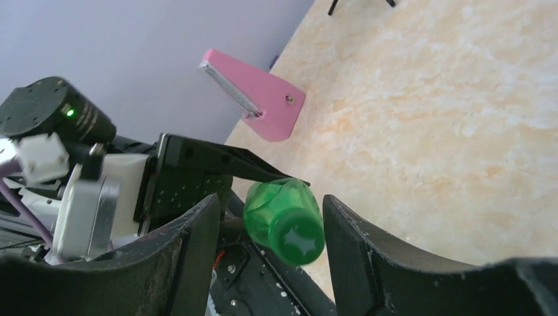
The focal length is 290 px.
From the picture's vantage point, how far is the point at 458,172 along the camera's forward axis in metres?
0.296

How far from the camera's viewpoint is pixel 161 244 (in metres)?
0.081

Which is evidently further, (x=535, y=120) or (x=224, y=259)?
(x=224, y=259)

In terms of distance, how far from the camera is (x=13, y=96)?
0.210 metres

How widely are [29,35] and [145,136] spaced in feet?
0.958

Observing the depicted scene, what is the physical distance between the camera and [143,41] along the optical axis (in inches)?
25.81

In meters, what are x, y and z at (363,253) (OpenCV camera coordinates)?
(0.024, 0.027, 0.081)

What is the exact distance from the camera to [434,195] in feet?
0.993

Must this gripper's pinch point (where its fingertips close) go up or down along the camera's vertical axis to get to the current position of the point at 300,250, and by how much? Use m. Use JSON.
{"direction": "down", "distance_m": 0.030}

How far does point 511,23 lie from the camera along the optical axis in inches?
12.91

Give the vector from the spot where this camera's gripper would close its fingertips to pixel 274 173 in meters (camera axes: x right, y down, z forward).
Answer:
(-0.001, -0.008, 0.114)

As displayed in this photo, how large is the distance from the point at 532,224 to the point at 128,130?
750 mm

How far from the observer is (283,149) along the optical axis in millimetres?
546

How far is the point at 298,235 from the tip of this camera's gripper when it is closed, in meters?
0.027

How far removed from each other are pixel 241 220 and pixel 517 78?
0.321 m

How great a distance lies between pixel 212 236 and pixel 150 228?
0.105 m

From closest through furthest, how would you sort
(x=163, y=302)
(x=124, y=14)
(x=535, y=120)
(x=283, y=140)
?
(x=163, y=302), (x=535, y=120), (x=283, y=140), (x=124, y=14)

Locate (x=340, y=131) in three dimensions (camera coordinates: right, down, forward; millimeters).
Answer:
(98, -44, 454)

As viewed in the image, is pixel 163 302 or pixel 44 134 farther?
pixel 44 134

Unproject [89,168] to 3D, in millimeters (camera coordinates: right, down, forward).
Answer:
(-103, 5, 153)

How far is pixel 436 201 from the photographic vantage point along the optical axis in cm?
29.8

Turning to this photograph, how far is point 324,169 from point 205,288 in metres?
0.345

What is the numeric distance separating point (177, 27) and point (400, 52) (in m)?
0.520

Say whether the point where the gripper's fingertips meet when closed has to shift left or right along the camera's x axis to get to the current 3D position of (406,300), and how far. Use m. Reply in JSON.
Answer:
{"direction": "right", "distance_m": 0.029}

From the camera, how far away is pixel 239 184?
0.605m

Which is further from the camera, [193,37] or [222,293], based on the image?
[193,37]

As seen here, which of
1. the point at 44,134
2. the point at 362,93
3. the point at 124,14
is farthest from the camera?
the point at 124,14
